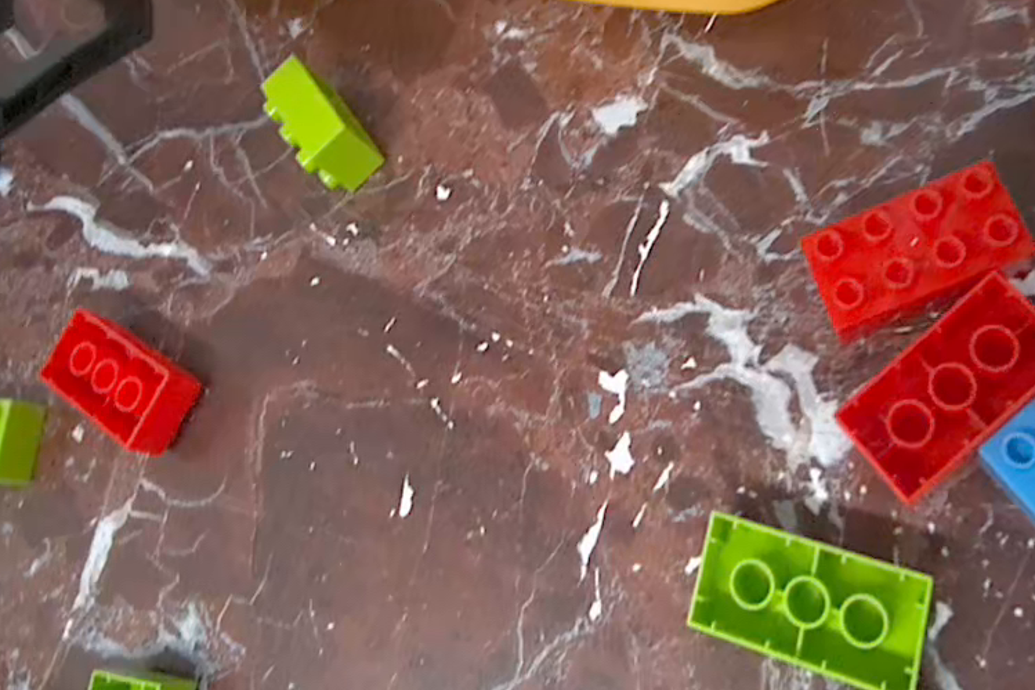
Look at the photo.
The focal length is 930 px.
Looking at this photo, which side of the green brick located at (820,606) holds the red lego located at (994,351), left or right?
right
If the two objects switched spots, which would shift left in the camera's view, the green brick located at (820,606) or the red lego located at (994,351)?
the red lego
